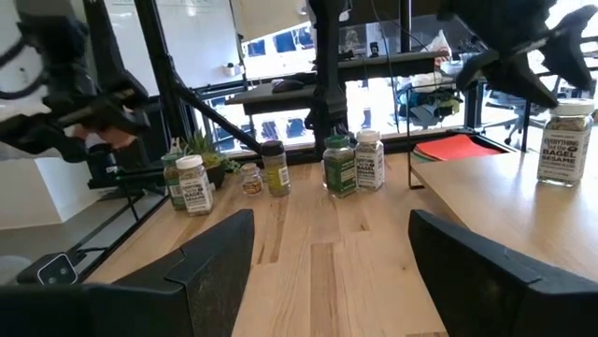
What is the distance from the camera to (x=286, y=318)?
1.019 ft

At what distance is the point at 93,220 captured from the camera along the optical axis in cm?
249.3

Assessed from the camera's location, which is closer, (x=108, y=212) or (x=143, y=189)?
(x=143, y=189)

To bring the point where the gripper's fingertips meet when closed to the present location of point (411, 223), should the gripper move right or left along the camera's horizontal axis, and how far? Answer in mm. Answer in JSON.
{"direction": "right", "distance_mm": 26}

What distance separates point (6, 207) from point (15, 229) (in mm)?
201

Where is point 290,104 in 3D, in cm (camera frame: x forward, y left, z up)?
(76.2, 3.7, 16.5)

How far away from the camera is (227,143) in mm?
805

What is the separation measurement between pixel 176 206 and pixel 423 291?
1.548ft

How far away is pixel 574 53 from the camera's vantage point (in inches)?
14.53

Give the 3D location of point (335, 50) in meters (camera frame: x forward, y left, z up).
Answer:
(0.648, -0.067, 0.257)

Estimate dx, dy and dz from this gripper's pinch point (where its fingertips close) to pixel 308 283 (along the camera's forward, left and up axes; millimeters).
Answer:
(247, 6, -114)

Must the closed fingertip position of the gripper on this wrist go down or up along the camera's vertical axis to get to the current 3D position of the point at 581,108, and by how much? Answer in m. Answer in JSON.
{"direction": "up", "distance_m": 0.096}

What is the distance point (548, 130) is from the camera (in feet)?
1.29

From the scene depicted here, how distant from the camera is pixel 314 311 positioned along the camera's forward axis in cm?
31.5

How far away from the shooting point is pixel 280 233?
468 mm

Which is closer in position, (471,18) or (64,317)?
(64,317)

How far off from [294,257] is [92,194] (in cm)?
315.1

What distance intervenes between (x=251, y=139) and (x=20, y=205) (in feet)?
9.29

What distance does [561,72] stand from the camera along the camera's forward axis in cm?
38.4

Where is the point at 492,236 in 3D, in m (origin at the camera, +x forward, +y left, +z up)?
(0.319, -0.200, -0.070)

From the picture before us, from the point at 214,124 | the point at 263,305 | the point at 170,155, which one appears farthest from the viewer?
the point at 214,124

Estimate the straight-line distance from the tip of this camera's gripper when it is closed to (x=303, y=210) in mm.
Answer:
426

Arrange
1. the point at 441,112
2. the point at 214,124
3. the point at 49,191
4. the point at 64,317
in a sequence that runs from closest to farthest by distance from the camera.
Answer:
1. the point at 64,317
2. the point at 214,124
3. the point at 49,191
4. the point at 441,112

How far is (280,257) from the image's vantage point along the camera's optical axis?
40.8 centimetres

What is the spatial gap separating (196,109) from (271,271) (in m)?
0.49

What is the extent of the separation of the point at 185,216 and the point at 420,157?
1.682 feet

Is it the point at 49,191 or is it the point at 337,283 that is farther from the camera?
the point at 49,191
